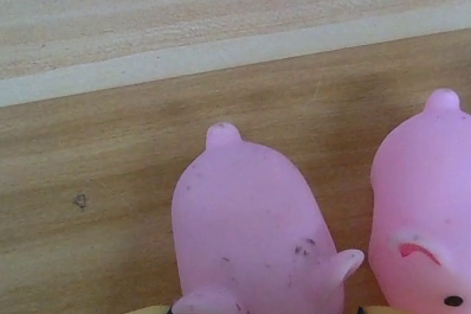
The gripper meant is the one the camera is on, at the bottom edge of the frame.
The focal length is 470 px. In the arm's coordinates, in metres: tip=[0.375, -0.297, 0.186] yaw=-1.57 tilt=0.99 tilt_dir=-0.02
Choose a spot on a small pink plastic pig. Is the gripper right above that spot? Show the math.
Small pink plastic pig: at (265, 273)
Where the gripper would land: (269, 300)
Offset right in the image ~ -0.001 m
Offset up in the image ~ 0.001 m
Image right, in the arm's axes = (cos(yaw), sin(yaw)) = (cos(-1.57), sin(-1.57)) = (0.001, -1.000)
Image up, in the arm's axes = (-sin(yaw), cos(yaw)) = (1.000, 0.001)
Move = offset right * image right + offset up * image up = -0.001 * (0.001, -1.000) + 0.001 * (1.000, 0.001) = (0.001, 0.001) m
Goal = tip + move = (0.375, -0.297) + (0.001, 0.001) = (0.376, -0.296) m
Distance to move = sqrt(0.001**2 + 0.001**2) = 0.001 m
Lined up (within 0.02 m)? 0.001 < 0.02, so yes
